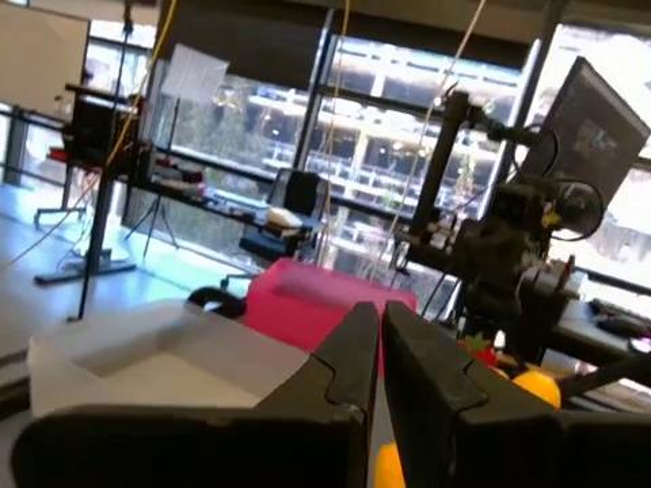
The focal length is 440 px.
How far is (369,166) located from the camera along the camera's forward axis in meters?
3.41

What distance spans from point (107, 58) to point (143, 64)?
11.61 inches

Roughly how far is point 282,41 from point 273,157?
0.91 meters

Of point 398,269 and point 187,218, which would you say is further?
point 187,218

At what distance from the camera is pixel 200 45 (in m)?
3.57

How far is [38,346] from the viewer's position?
35.1 cm

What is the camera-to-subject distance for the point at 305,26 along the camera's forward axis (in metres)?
3.41

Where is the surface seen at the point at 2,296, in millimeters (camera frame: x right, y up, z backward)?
(-1743, -282, -2358)

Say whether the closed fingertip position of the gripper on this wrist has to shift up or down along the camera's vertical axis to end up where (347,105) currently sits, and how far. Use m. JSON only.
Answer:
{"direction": "up", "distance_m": 1.094}

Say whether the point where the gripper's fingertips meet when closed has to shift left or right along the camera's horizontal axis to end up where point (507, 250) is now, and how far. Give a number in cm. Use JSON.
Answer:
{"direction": "right", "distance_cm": 19.6}

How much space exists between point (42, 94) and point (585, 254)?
4.21m

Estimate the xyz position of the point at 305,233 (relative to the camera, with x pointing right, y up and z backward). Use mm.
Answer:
(-105, 54, -2356)

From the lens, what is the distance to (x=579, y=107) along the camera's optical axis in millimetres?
989

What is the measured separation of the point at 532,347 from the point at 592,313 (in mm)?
322

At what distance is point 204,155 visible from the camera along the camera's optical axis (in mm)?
3658

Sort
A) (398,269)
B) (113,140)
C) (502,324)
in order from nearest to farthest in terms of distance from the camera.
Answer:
(502,324) < (398,269) < (113,140)

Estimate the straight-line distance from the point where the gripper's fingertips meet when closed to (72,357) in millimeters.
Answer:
376

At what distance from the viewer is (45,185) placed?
150.00 inches

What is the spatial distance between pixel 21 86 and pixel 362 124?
8.773 ft

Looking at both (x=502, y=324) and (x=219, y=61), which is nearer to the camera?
(x=502, y=324)

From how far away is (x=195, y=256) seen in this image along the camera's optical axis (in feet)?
11.87

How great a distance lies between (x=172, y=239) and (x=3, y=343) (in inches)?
70.42

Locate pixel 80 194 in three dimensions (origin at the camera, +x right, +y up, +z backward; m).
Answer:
(-2.036, 0.411, -3.657)

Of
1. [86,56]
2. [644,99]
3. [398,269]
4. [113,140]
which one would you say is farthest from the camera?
[86,56]

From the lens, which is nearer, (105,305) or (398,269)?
(398,269)

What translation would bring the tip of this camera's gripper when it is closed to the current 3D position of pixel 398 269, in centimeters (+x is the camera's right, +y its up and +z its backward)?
(18.3, -4.7, -106.6)

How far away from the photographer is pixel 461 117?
3.848 ft
